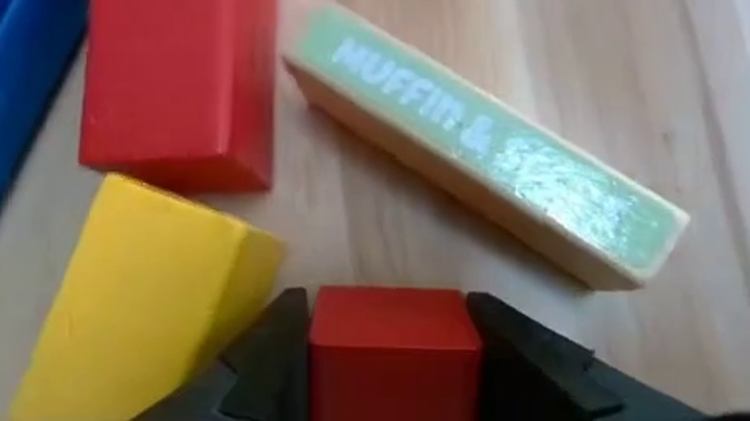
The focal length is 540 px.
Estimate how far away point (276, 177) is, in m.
0.110
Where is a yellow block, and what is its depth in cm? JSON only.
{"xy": [138, 305], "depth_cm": 7.9}
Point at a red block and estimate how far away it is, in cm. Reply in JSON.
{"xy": [394, 371], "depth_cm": 8.2}
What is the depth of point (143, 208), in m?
0.080
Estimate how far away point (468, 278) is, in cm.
10.2
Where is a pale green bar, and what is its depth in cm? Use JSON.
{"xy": [488, 143], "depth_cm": 8.1}
